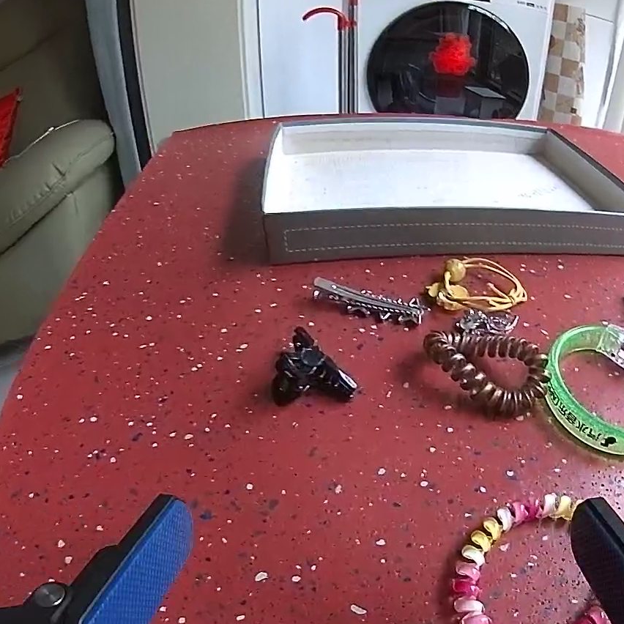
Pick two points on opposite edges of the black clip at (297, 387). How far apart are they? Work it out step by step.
True size: about 3.1 cm
Opposite edges: (279, 405), (329, 357)
Apparent size = sqrt((329 - 279)^2 + (405 - 357)^2) = 69 px
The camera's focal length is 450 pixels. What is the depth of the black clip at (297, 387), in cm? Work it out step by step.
Depth = focal length * true size / apparent size = 450 * 3.1 / 69 = 20.2 cm
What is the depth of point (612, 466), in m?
0.18
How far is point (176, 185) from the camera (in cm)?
38.0
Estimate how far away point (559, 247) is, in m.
0.29
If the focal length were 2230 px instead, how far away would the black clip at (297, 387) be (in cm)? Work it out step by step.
Depth = focal length * true size / apparent size = 2230 * 3.1 / 69 = 100.2 cm
